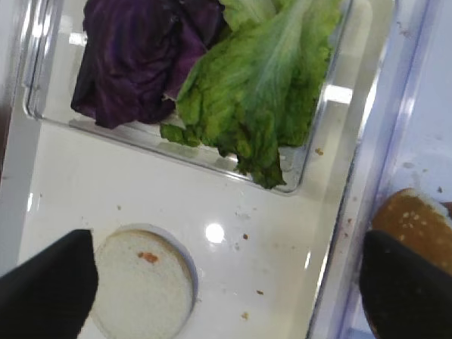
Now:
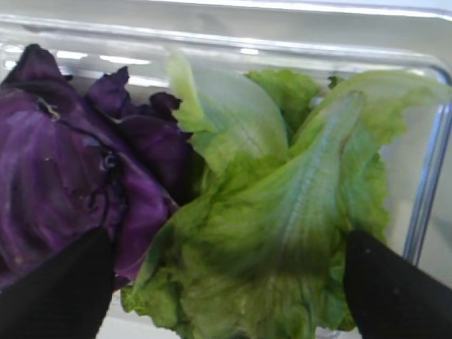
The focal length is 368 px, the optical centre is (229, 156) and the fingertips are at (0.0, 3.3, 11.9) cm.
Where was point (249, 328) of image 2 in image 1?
[241, 113]
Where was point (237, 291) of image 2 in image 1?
[237, 88]
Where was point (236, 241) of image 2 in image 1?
[241, 58]
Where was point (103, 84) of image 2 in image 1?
out of view
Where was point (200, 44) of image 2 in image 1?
out of view
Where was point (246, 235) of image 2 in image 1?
[247, 54]
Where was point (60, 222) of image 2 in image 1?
[140, 55]
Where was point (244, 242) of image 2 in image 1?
[246, 58]
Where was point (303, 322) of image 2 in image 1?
[271, 122]
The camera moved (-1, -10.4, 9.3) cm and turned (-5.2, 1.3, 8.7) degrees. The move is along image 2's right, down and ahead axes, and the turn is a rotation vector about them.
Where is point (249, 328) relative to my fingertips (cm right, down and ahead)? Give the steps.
Same point in image 1: (241, 113)
Lens distortion: small
Without the rotation = (241, 113) rotated by (5.2, -1.3, -8.7) degrees = (223, 78)
Parallax in y = 78 − 328 = -250 px
Pixels from centre = 78 − 156 = -78 px
Depth = (focal length × move down − pixels from centre × move ahead) / parallax = (368 × (-10.4) − (-78) × 9.3) / (-250) = (-3827.2 − (-725.4)) / (-250) = -3101.8 / (-250) = 12.4 cm
Right of the camera = (x − centre x) × depth / focal length = (249 − 229) × 12.4 / 368 = 0.7 cm
Down from the camera = (y − centre y) × depth / focal length = (328 − 156) × 12.4 / 368 = 5.8 cm
From the fingertips = (right, down, depth) − fingertips = (0.7, 5.8, 12.4) − (0.0, 3.3, 11.9) = (0.7, 2.5, 0.5) cm
Between the fingers? no
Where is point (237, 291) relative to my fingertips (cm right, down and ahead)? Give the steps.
Same point in image 1: (237, 88)
Lens distortion: small
Without the rotation = (237, 88) rotated by (5.2, -1.3, -8.7) degrees = (216, 53)
Parallax in y = 53 − 291 = -238 px
Pixels from centre = 53 − 156 = -103 px
Depth = (focal length × move down − pixels from centre × move ahead) / parallax = (368 × (-10.4) − (-103) × 9.3) / (-238) = (-3827.2 − (-957.9)) / (-238) = -2869.3 / (-238) = 12.1 cm
Right of the camera = (x − centre x) × depth / focal length = (237 − 229) × 12.1 / 368 = 0.3 cm
Down from the camera = (y − centre y) × depth / focal length = (291 − 156) × 12.1 / 368 = 4.4 cm
From the fingertips = (right, down, depth) − fingertips = (0.3, 4.4, 12.1) − (0.0, 3.3, 11.9) = (0.3, 1.1, 0.2) cm
Between the fingers? maybe
